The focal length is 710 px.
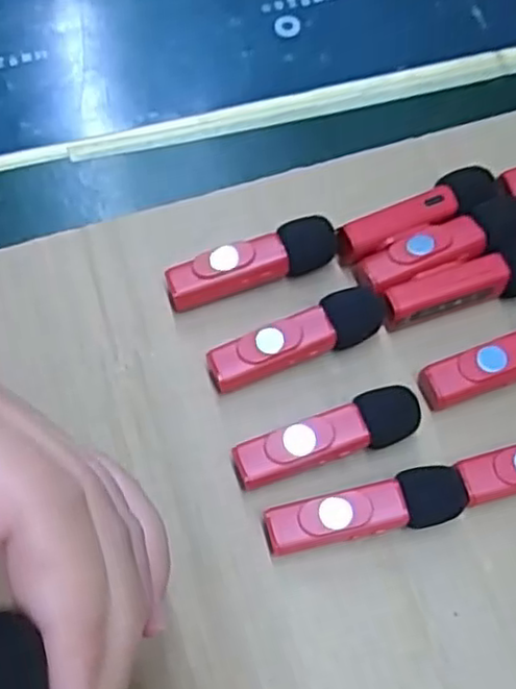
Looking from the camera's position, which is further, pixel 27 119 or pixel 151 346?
pixel 27 119

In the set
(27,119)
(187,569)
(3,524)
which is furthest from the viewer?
(27,119)

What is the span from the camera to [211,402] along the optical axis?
0.855ft

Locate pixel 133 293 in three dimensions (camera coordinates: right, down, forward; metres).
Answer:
(-0.049, -0.019, 0.282)

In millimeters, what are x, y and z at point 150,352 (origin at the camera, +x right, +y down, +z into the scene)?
(-41, 4, 272)

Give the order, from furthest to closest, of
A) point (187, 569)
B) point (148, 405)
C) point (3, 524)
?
1. point (148, 405)
2. point (187, 569)
3. point (3, 524)

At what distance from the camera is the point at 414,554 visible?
0.772ft

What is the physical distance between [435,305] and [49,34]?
296mm

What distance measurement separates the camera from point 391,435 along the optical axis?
0.249m

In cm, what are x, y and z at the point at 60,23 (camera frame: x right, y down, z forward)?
(-11.5, -18.1, 43.9)

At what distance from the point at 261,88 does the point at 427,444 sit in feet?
0.804

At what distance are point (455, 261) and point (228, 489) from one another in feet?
0.385

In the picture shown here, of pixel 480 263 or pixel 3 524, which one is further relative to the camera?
pixel 480 263

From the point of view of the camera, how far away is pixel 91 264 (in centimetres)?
28.8

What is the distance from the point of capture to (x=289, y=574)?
0.752 ft

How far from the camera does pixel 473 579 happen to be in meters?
0.233

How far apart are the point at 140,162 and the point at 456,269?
19.8 cm

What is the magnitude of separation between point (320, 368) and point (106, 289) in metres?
0.089

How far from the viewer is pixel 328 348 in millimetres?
264

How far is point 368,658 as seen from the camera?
0.719 feet

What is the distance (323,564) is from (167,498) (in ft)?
0.188

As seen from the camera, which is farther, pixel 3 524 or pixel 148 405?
pixel 148 405

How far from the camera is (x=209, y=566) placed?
0.228 meters
